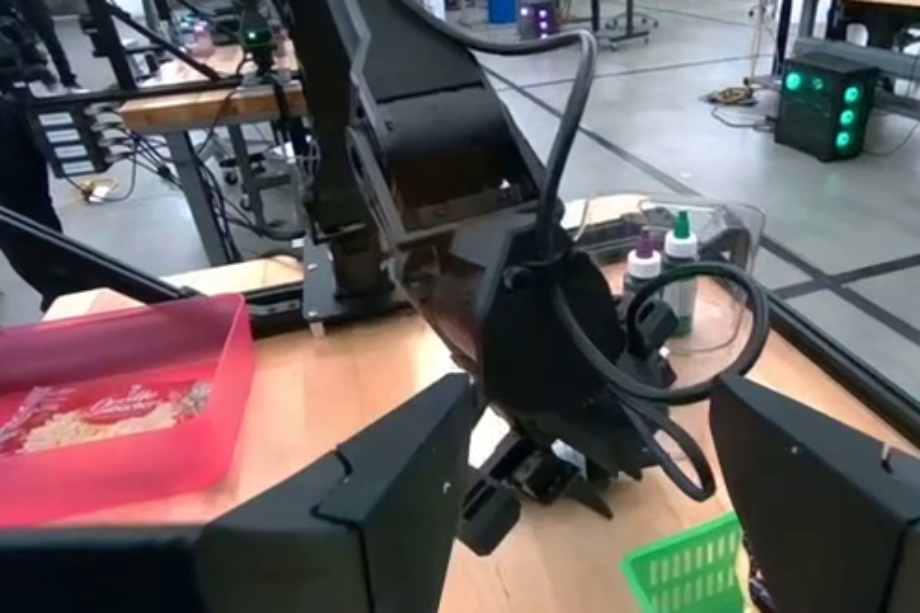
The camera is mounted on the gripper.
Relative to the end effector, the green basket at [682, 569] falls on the right.
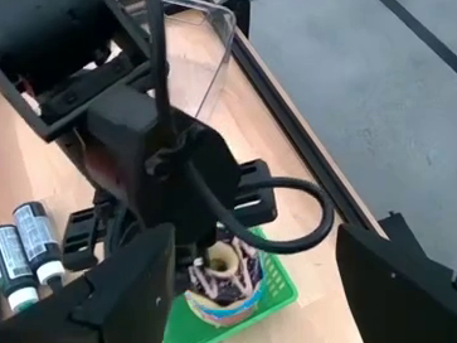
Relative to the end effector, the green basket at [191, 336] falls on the left.
